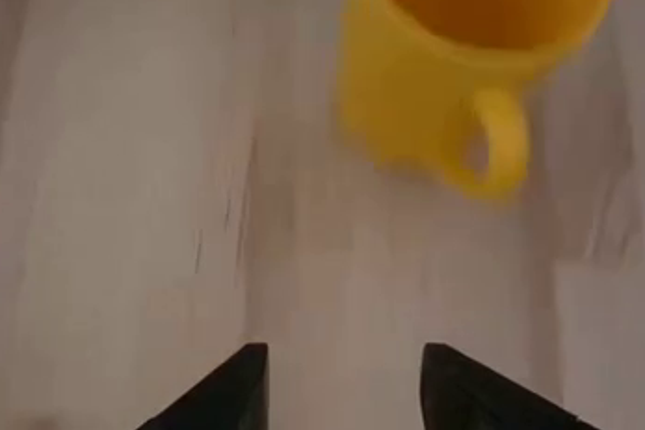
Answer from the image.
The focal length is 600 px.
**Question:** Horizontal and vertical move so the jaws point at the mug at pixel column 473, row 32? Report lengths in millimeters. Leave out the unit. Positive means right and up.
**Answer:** 61, 64

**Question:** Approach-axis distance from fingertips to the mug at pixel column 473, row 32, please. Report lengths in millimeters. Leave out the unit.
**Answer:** 171

